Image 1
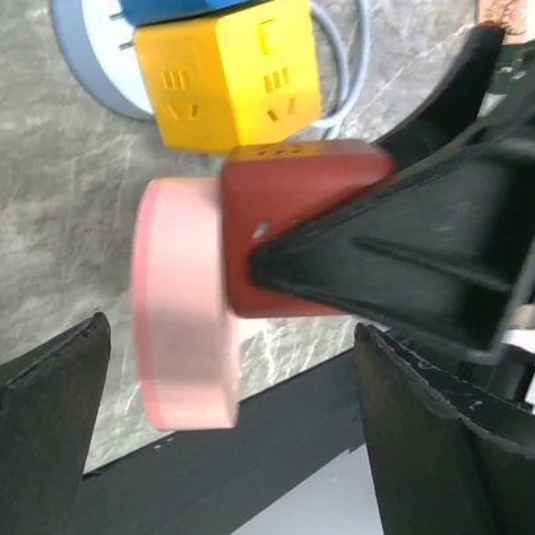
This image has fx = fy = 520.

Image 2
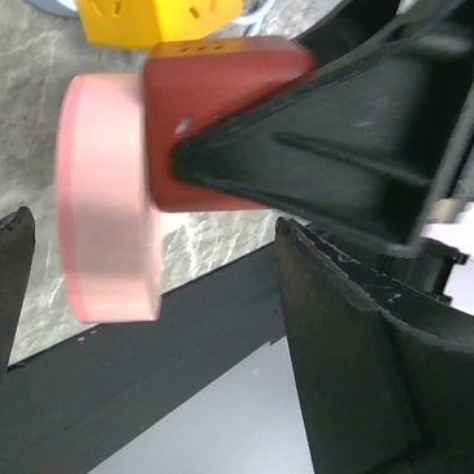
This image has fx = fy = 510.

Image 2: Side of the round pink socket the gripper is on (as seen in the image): right
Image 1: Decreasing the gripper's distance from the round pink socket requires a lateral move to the left.
